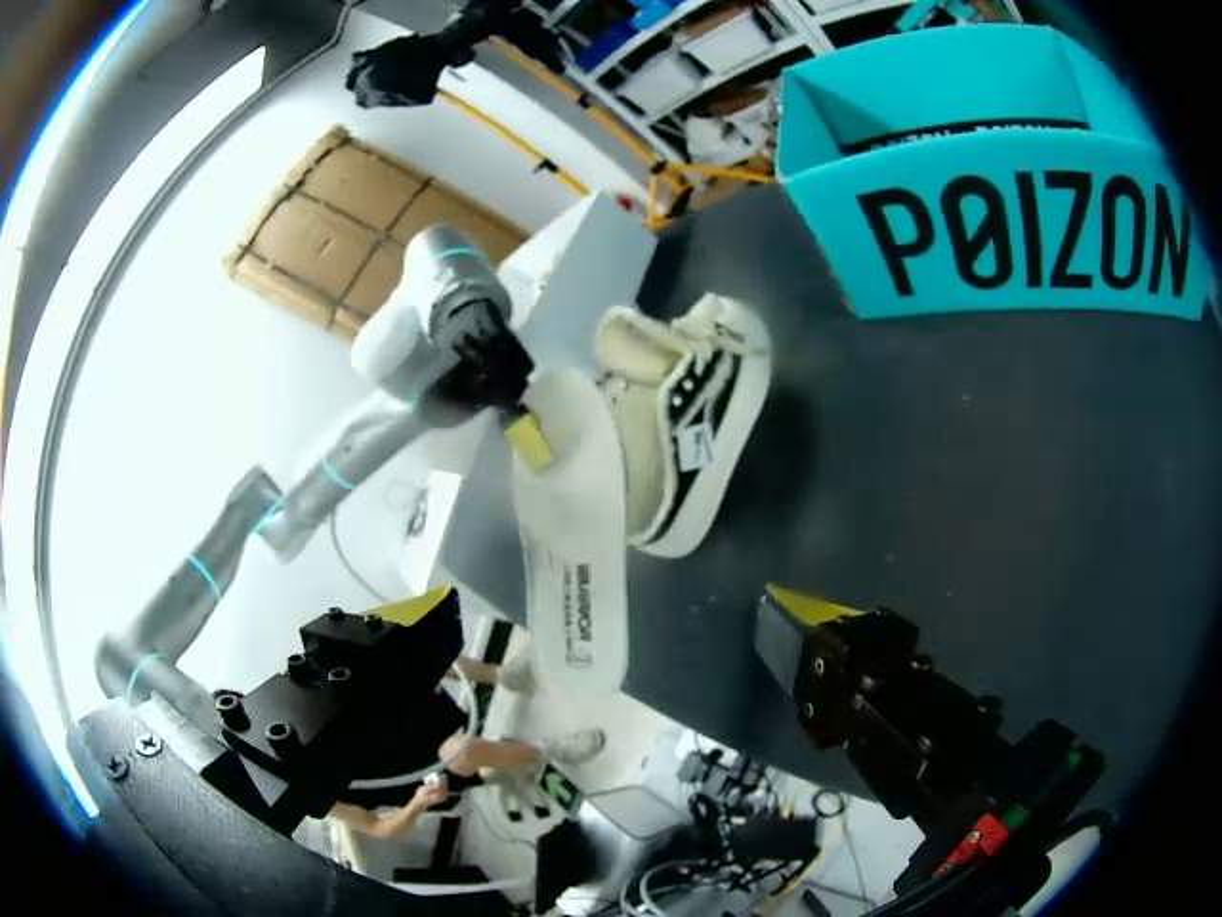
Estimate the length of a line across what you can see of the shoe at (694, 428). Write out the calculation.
Actual span ≈ 17.9 cm
Opposite edges: (679, 320), (708, 528)
Span in the image = √((708 − 679)² + (528 − 320)²) = 210 px
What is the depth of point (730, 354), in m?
0.331
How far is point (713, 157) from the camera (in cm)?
200.7
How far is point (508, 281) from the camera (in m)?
0.823
